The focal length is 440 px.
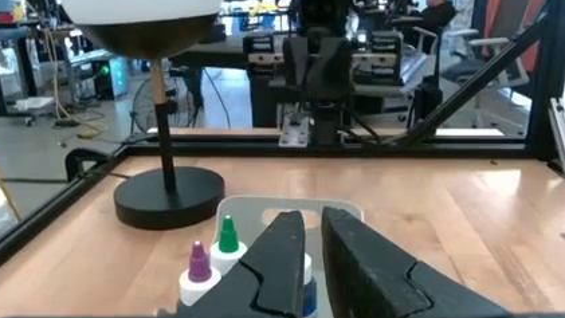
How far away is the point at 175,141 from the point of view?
842 millimetres

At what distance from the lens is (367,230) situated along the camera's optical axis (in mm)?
92

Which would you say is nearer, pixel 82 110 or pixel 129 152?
pixel 129 152

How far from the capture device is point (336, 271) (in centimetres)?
9.3

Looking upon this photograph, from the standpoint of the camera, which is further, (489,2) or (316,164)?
(489,2)

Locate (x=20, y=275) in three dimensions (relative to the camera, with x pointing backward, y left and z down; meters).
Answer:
(-0.453, 0.278, 0.124)

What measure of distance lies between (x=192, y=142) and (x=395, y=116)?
1.562ft

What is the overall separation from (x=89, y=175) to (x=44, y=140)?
3.171m

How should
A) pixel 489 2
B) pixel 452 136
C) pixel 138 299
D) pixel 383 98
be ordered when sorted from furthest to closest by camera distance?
1. pixel 489 2
2. pixel 383 98
3. pixel 452 136
4. pixel 138 299

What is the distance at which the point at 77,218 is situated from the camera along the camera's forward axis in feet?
1.881

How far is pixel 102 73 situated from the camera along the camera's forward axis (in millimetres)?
4543

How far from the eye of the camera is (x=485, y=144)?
774 mm

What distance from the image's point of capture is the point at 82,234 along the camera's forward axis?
536 millimetres

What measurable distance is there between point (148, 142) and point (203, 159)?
0.116 meters

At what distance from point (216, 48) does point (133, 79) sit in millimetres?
3875

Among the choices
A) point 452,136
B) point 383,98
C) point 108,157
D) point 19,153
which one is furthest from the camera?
point 19,153

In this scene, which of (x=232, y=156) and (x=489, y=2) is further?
(x=489, y=2)

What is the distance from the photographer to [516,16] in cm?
290.6

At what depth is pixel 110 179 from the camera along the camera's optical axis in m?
0.694

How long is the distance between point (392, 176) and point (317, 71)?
297 mm

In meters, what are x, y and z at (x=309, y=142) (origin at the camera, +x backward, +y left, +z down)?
(-0.788, -0.048, -0.030)

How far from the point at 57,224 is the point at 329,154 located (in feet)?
1.459

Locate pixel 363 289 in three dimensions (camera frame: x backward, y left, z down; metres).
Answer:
(-0.075, -0.014, 0.022)
